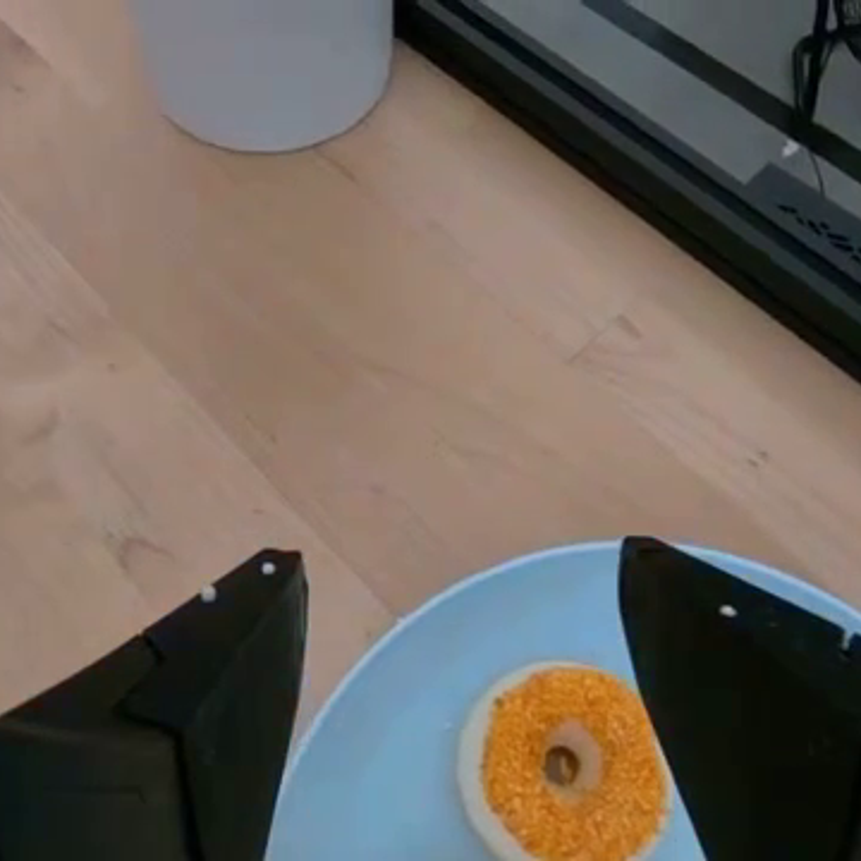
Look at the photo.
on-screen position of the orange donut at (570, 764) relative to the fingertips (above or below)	below
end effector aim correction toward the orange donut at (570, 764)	right: 1 inch, down: 3 inches
